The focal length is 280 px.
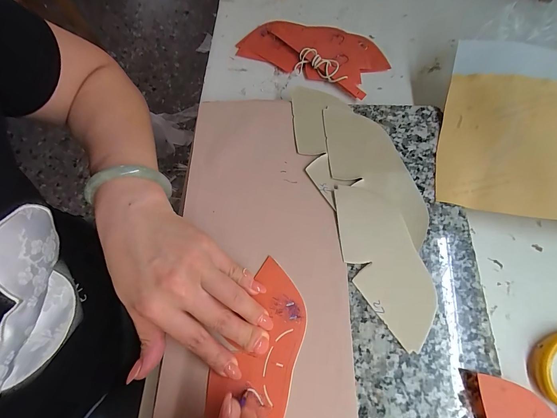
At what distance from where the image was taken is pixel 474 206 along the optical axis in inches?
11.23

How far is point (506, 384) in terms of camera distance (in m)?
0.224

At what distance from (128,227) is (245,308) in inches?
4.21

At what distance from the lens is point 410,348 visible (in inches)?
9.25

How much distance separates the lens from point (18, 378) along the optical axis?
0.238 meters

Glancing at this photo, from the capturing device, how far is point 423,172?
29.6 centimetres

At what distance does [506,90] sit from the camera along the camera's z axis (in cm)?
29.5

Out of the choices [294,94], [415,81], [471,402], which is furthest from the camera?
[415,81]

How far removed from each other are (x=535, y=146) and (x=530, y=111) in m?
0.036

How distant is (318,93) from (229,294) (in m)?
0.249

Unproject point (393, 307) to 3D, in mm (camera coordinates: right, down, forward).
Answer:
(100, 86, 247)

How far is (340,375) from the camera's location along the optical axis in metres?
0.228

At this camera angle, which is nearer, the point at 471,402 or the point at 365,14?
the point at 471,402

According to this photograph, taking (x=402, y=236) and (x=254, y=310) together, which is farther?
(x=402, y=236)

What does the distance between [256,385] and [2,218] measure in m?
0.215

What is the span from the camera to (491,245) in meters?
0.292

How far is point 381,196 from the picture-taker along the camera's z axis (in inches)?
11.08

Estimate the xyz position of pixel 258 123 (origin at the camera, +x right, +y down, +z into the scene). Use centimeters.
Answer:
(-2.3, -9.7, 32.0)

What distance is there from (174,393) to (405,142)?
323 millimetres

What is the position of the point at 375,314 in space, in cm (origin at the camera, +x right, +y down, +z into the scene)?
(8.4, 9.2, 24.6)

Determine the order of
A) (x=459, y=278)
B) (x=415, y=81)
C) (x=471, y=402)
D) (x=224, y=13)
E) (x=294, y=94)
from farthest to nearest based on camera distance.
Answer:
(x=224, y=13) → (x=415, y=81) → (x=294, y=94) → (x=459, y=278) → (x=471, y=402)

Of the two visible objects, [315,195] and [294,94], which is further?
[294,94]

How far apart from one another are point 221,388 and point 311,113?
11.05 inches
